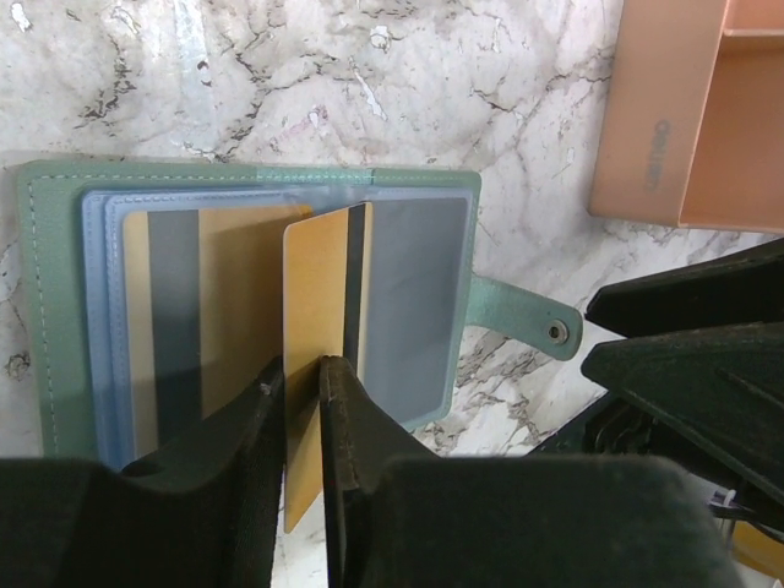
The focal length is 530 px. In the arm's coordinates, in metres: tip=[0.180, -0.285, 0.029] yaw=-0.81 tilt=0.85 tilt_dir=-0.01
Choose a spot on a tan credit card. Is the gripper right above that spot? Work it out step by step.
Tan credit card: at (327, 241)
Where the gripper would land: (263, 343)
Gap right in the image ≈ 0.007 m
Gap up in the image ≈ 0.035 m
Image right, in the arm's axes = (cos(yaw), sin(yaw)) = (cos(-0.81), sin(-0.81)) = (0.689, -0.724)
Image up, in the arm's axes = (-sin(yaw), cos(yaw)) = (0.724, 0.689)
Move = gap right × image right + gap up × image up = 0.007 × (0.689, -0.724) + 0.035 × (0.724, 0.689) = (0.030, 0.019) m
Goal = tip + move = (0.180, -0.285) + (0.030, 0.019) = (0.210, -0.266) m
Distance to move = √(0.030² + 0.019²) = 0.036 m
Lined up (within 0.02 m)? 0.036 ≥ 0.02, so no
